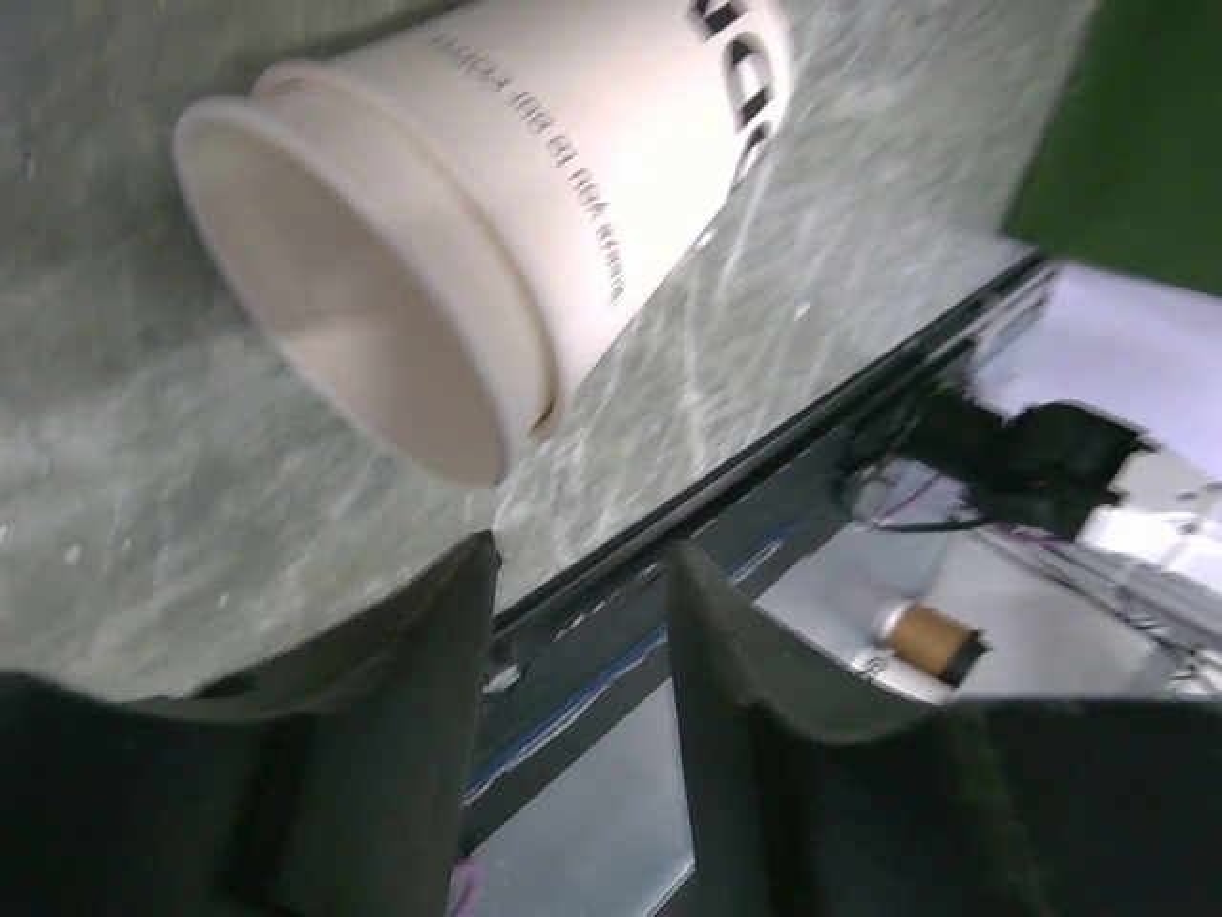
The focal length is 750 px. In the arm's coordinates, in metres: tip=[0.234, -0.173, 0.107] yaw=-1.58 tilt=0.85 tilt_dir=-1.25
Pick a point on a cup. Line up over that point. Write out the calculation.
Cup: at (443, 211)
Spot straight below the gripper: (391, 423)
Error right in the picture ≈ -0.006 m (as if seen from straight overhead; perspective puts the point's pixel right of the landing spot)
Error up in the picture ≈ 0.064 m
Picture right, in the arm's axes = (cos(yaw), sin(yaw)) = (cos(-1.58), sin(-1.58)) = (-0.009, -1.000)
Picture up, in the arm's axes = (-sin(yaw), cos(yaw)) = (1.000, -0.009)
Move = error right × picture right + error up × picture up = -0.006 × (-0.009, -1.000) + 0.064 × (1.000, -0.009) = (0.064, 0.005) m
New position = tip + move = (0.234, -0.173) + (0.064, 0.005) = (0.298, -0.168) m
Length of the move = √(0.064² + 0.005²) = 0.064 m
Lined up before moving (within 0.02 m)? 0.064 ≥ 0.02, so no
